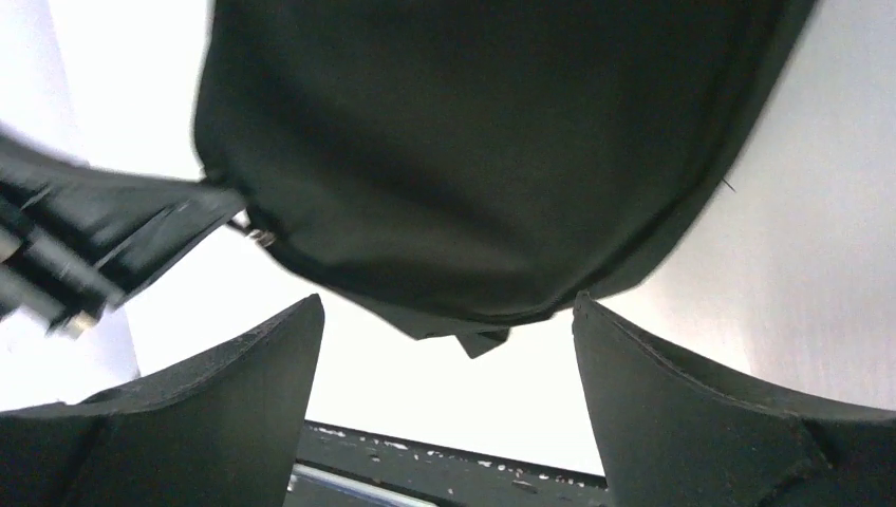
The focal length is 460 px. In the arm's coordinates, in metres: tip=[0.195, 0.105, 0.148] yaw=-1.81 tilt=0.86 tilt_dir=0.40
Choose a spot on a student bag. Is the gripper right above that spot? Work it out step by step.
Student bag: pixel (474, 137)
Where the gripper would land: (545, 257)
Error right in the picture: about -0.037 m
Error up in the picture: about 0.055 m
Picture right, in the arm's axes = (cos(yaw), sin(yaw)) = (cos(-1.81), sin(-1.81)) = (-0.237, -0.972)
Picture up, in the arm's axes = (-sin(yaw), cos(yaw)) = (0.972, -0.237)
Move = error right * picture right + error up * picture up = -0.037 * (-0.237, -0.972) + 0.055 * (0.972, -0.237) = (0.062, 0.023) m
New position = tip + move = (0.195, 0.105) + (0.062, 0.023) = (0.257, 0.128) m
Distance to move = sqrt(0.062^2 + 0.023^2) = 0.066 m
Lined up (within 0.02 m)? 0.066 >= 0.02, so no
